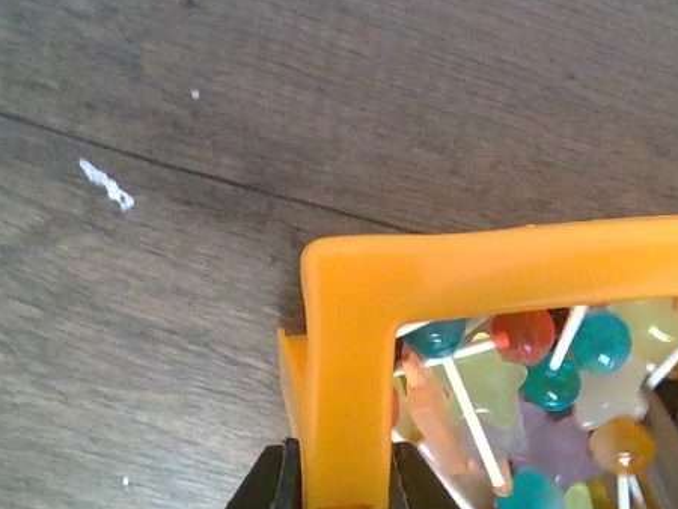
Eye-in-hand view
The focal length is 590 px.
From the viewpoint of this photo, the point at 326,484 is 7.1 centimetres away.
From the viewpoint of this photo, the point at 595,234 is 7.3 centimetres away.
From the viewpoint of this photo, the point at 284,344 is 13.4 centimetres away.
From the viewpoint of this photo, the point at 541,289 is 7.2 centimetres away.
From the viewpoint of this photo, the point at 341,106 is 14.2 centimetres away.
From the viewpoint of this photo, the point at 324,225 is 14.4 centimetres away.
